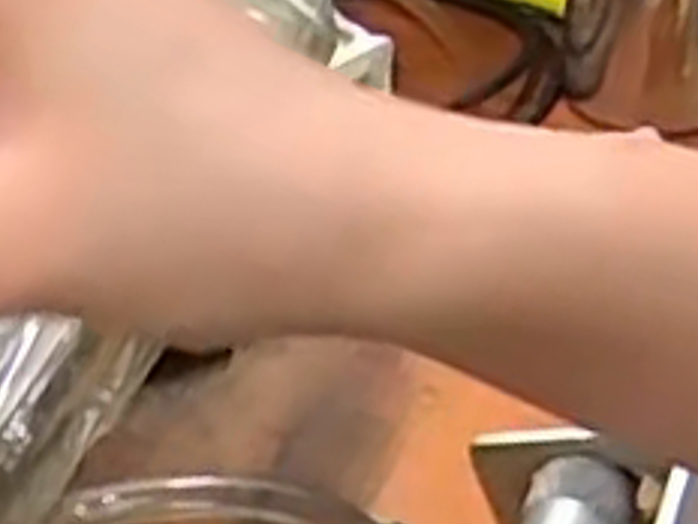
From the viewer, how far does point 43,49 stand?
0.796 ft

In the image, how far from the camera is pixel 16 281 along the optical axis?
244mm

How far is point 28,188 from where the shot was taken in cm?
24.0

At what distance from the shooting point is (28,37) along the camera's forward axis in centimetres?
24.2

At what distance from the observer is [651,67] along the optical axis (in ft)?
2.221

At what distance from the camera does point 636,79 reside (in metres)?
0.677

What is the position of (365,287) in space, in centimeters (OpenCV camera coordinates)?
(0.2, 0.4, 25.2)

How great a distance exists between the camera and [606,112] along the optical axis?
675 mm

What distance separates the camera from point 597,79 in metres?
0.676

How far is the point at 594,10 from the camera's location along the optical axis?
2.243 feet
